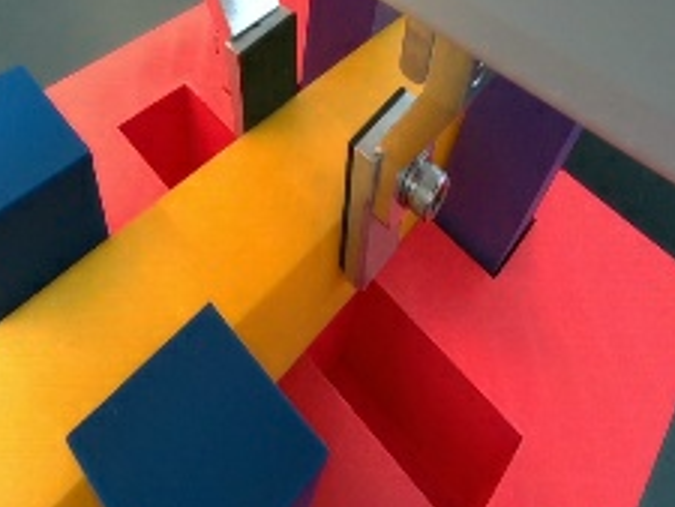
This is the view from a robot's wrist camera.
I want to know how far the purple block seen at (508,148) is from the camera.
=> approx. 5.7 in
